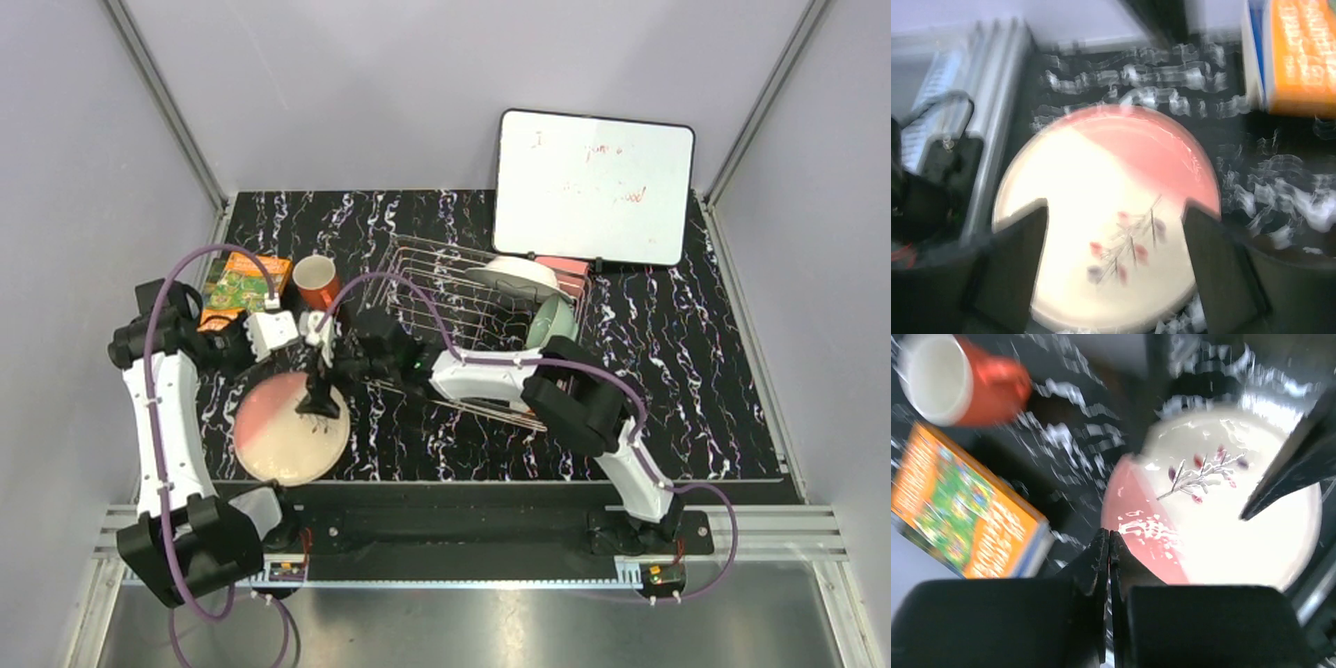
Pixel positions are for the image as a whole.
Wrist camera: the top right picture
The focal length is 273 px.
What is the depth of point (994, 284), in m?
0.09
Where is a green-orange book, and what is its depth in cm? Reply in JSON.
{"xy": [1294, 56], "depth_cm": 24.6}
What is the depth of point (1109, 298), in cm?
22.3
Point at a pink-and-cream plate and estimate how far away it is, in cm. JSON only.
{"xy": [1106, 209], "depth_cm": 25.7}
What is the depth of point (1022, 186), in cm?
27.9
